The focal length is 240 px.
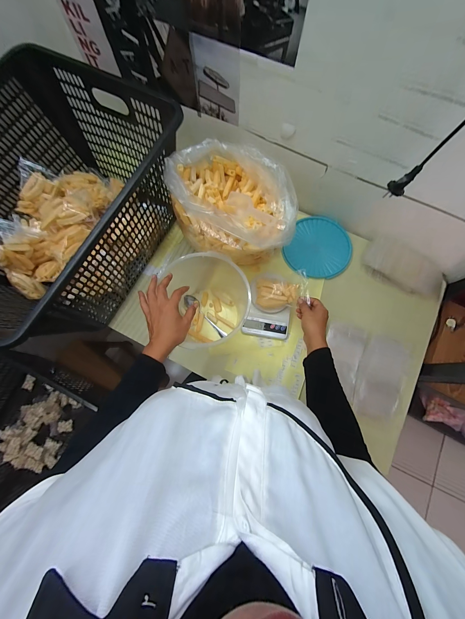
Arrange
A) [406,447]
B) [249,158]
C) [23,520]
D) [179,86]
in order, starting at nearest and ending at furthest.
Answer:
[23,520] → [249,158] → [179,86] → [406,447]

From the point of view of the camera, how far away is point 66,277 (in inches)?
16.11

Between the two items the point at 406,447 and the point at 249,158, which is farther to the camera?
the point at 406,447

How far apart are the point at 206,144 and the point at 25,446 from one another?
1090mm

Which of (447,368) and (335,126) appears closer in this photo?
(335,126)

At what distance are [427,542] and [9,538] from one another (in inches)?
13.04

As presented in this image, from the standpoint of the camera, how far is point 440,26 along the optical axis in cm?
34.1

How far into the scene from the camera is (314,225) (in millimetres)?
772

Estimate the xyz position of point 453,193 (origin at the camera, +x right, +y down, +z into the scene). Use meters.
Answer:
(0.469, -0.246, 0.515)

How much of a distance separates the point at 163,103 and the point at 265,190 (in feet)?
0.874

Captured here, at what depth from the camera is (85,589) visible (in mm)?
143

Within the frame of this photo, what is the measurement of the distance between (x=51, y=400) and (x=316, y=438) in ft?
3.151

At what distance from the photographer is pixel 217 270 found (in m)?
0.745

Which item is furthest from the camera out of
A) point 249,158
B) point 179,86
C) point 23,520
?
point 179,86

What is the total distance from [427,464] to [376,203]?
139.8cm

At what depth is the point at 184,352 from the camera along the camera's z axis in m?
0.667

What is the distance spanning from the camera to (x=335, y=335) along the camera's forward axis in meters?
0.649

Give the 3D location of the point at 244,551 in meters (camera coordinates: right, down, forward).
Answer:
(0.009, 0.169, 0.169)

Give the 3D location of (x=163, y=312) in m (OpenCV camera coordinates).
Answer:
(-0.135, 0.006, 0.480)

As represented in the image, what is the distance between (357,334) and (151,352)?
0.522m

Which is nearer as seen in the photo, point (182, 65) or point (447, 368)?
point (182, 65)

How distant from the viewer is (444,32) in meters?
0.343

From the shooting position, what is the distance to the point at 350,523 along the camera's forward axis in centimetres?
19.8
